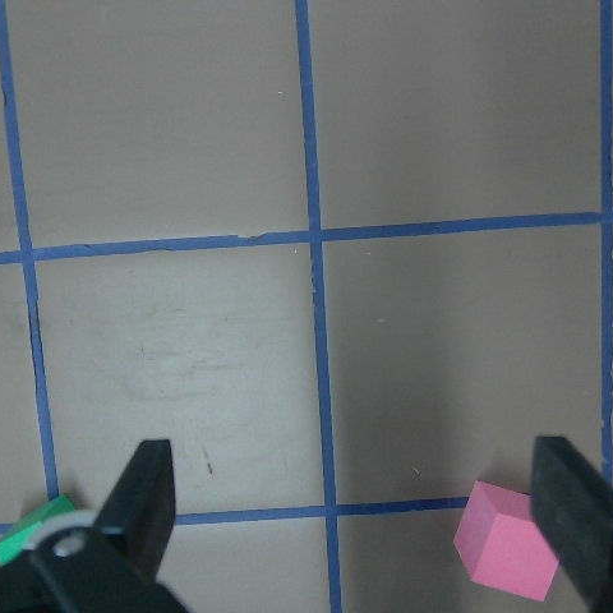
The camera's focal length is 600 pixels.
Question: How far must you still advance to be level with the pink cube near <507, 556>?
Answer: The pink cube near <507, 556> is 10.3 inches ahead.

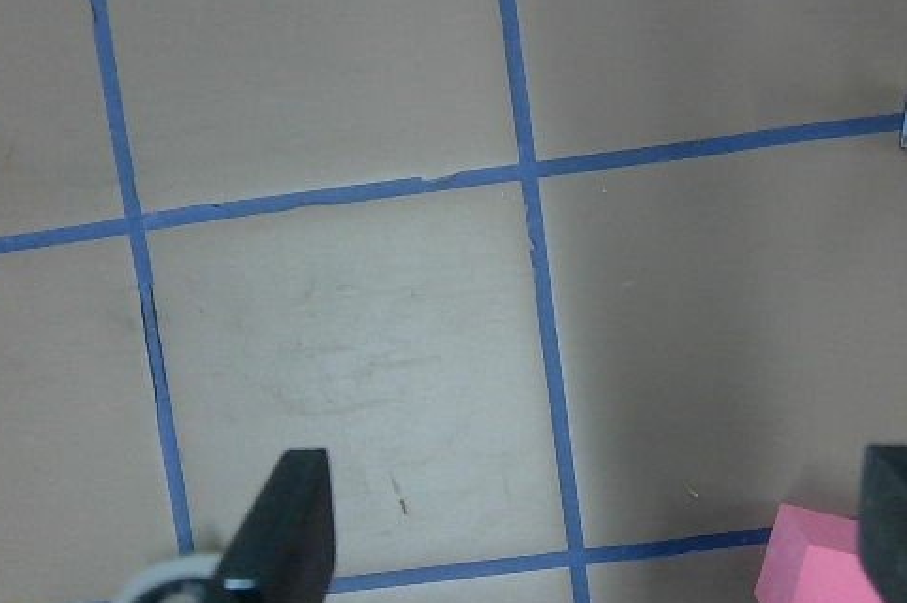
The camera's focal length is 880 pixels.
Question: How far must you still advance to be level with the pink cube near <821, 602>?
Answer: The pink cube near <821, 602> is 11.0 inches ahead.

